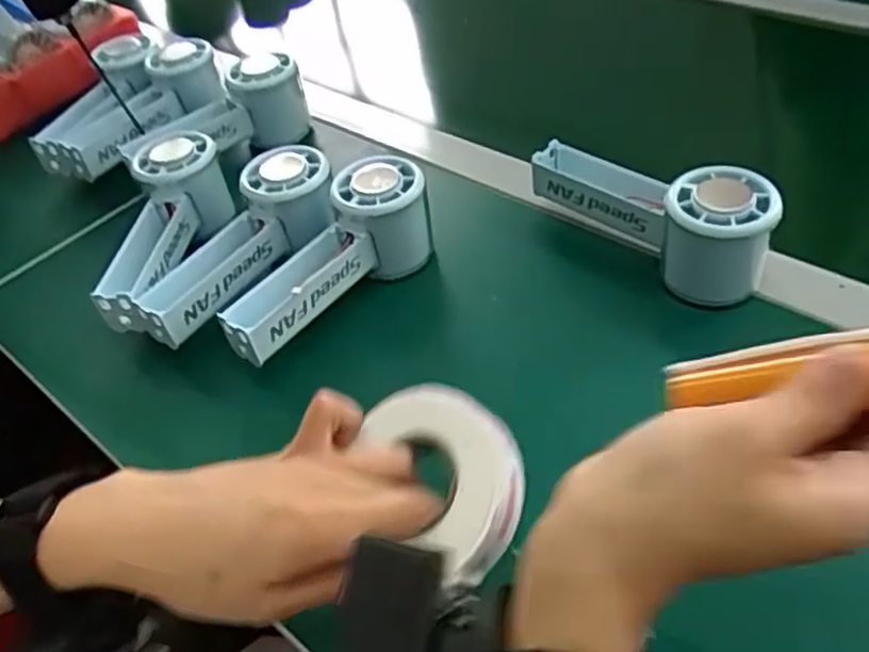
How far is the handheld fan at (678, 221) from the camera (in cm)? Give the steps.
Edges: (531, 175), (783, 213)
Actual size: about 15.3 cm
Apparent size = sqrt((783 - 531)^2 + (213 - 175)^2) = 255 px
Focal length: about 730 px
Depth = focal length * actual size / apparent size = 730 * 15.3 / 255 = 43.8 cm
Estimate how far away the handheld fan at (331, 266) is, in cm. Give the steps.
Edges: (217, 317), (426, 189)
Actual size: about 14.8 cm
Apparent size = sqrt((426 - 217)^2 + (317 - 189)^2) = 245 px
Depth = focal length * actual size / apparent size = 730 * 14.8 / 245 = 44.1 cm
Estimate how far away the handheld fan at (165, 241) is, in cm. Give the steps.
Edges: (215, 142), (92, 302)
Actual size: about 13.1 cm
Apparent size = sqrt((215 - 92)^2 + (302 - 142)^2) = 202 px
Depth = focal length * actual size / apparent size = 730 * 13.1 / 202 = 47.3 cm
